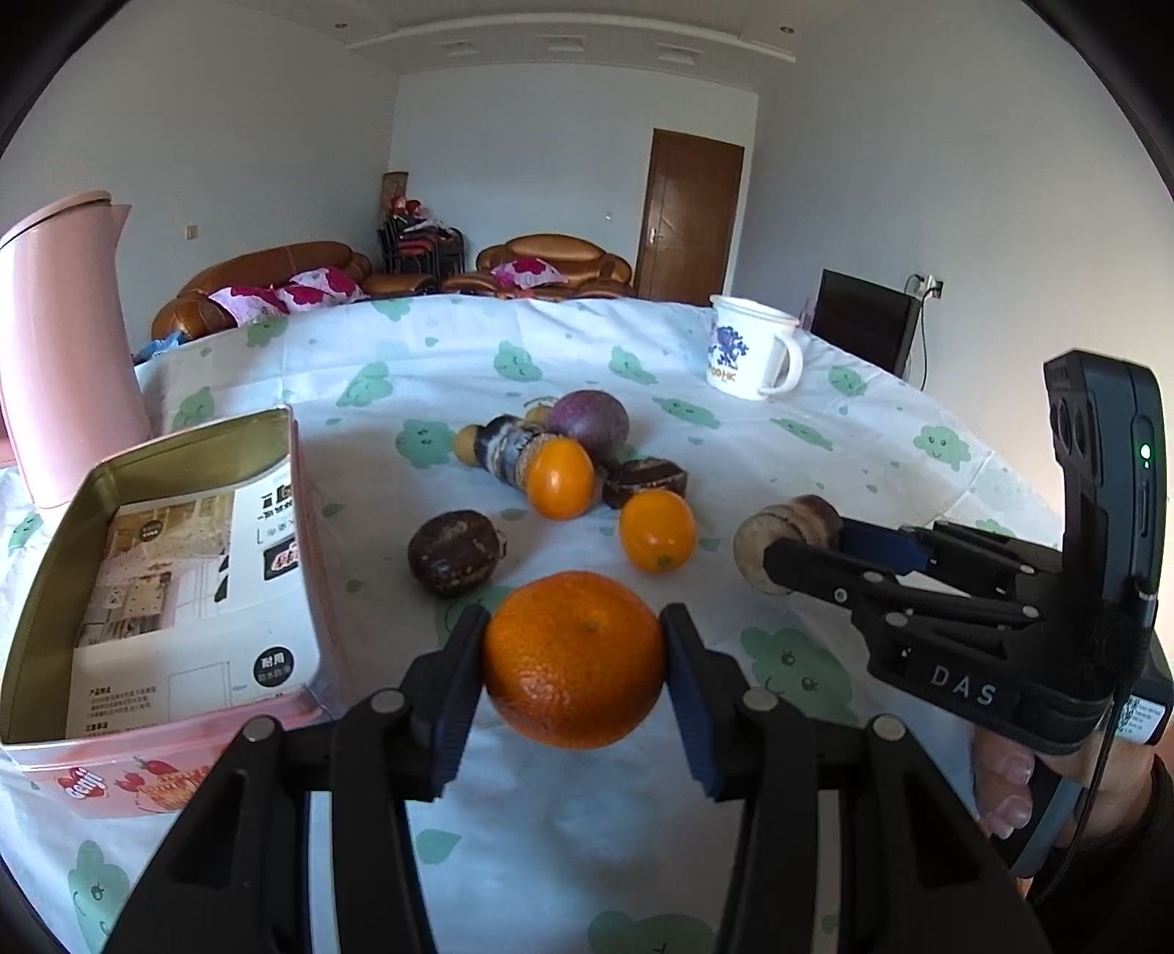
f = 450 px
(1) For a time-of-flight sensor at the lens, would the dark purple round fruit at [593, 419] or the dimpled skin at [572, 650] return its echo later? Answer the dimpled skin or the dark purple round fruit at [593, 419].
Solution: The dark purple round fruit
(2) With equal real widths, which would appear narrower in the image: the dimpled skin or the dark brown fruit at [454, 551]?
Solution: The dark brown fruit
